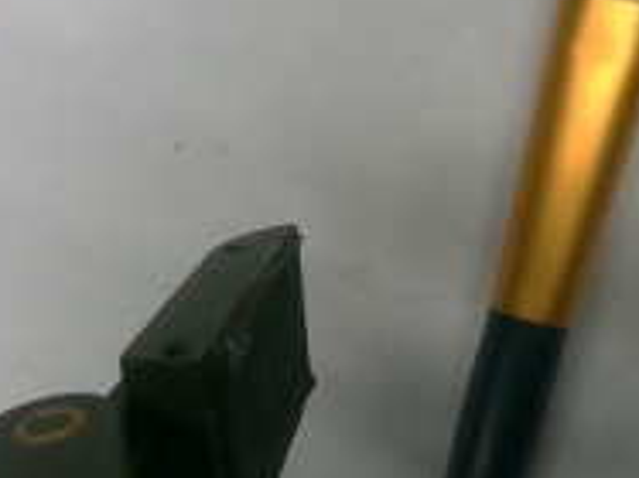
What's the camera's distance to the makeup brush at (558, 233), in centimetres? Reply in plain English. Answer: The makeup brush at (558, 233) appears at a camera distance of 10.6 centimetres.
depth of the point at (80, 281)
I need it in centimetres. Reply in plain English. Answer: The camera sees the point at (80, 281) at a depth of 13.7 centimetres.
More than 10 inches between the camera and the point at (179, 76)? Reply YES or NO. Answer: NO
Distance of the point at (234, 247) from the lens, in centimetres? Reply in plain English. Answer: The point at (234, 247) sits 9.9 centimetres from the camera.
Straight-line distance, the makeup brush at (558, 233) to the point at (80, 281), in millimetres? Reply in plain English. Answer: A straight line from the makeup brush at (558, 233) to the point at (80, 281) would be 82 millimetres long.
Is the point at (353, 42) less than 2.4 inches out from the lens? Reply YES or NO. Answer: NO
